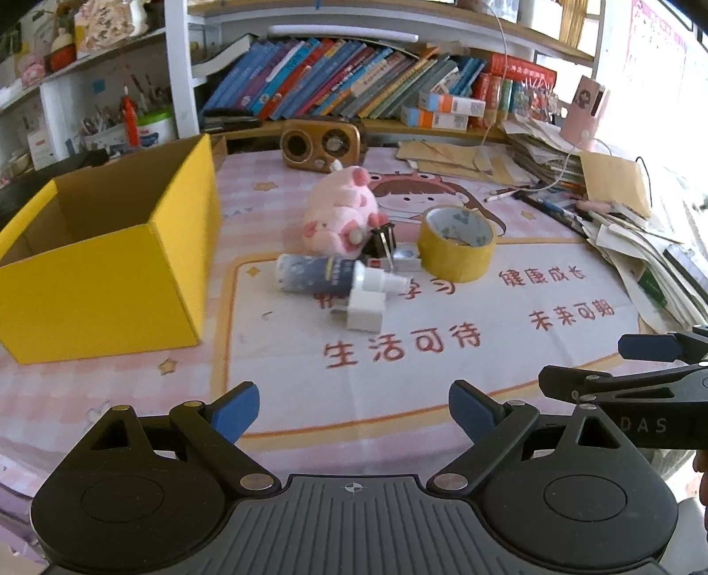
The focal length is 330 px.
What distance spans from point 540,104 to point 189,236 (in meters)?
0.782

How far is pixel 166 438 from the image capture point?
7.9cm

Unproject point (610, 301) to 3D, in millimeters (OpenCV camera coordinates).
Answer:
(305, -4, 308)

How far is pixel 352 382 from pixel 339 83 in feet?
2.040

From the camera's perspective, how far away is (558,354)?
0.253 metres

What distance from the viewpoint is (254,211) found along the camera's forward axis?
0.402 metres

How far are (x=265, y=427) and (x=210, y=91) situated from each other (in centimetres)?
69.0

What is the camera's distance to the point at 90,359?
0.731ft

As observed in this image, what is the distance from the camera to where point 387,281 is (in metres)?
0.280

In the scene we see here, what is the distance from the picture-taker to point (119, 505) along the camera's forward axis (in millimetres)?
43

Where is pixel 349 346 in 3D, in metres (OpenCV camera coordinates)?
(-0.005, 0.032, 0.255)

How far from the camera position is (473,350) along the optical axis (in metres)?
0.256

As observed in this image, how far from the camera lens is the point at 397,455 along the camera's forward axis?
0.195 meters

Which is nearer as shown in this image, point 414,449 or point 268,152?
point 414,449

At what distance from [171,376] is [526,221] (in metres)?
0.471

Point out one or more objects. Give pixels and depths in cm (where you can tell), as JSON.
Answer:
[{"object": "open yellow box", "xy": [106, 270], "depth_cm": 17.3}, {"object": "white charger", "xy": [365, 310], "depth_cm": 25.1}, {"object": "black binder clip", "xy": [382, 241], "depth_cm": 29.6}, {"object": "spray bottle", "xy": [319, 274], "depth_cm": 27.3}, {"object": "yellow tape roll", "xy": [456, 243]}, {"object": "printed desk mat", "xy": [443, 376], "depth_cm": 23.8}]

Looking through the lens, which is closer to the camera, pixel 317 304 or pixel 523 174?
pixel 317 304

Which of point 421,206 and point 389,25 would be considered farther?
point 389,25
